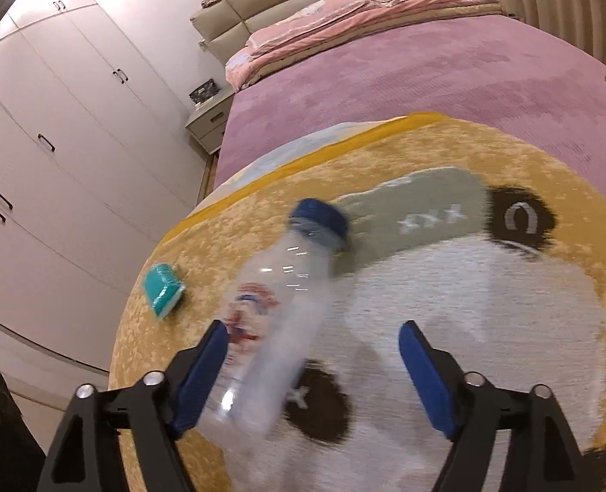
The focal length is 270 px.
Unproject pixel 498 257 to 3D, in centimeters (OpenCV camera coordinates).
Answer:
(11.6, 0.6, 12.7)

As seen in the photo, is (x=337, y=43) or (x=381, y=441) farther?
(x=337, y=43)

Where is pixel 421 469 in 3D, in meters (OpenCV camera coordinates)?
(0.061, 0.117, 0.091)

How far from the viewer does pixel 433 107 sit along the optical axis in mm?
500

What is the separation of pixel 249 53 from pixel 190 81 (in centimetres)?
93.6

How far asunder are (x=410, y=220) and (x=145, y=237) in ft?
4.31

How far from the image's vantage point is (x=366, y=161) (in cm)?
20.8

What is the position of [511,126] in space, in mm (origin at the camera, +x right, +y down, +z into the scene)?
(425, -258, 377)

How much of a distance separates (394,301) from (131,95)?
6.322ft

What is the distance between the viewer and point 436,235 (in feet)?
0.50

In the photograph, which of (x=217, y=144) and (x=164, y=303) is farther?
(x=217, y=144)

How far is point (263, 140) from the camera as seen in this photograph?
2.413 ft

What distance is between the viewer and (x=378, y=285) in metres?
0.16

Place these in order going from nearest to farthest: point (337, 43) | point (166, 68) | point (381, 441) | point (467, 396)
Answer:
1. point (467, 396)
2. point (381, 441)
3. point (337, 43)
4. point (166, 68)

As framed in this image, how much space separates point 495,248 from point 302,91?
903mm

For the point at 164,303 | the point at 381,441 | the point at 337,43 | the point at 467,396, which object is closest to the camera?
the point at 467,396

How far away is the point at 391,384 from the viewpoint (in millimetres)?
125

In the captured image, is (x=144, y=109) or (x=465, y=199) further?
(x=144, y=109)

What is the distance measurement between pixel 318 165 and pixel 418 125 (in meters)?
0.10

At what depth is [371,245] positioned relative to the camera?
0.17 metres

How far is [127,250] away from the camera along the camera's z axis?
102.2 centimetres

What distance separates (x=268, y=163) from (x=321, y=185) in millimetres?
91

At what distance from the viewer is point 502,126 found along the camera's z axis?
38.7 cm
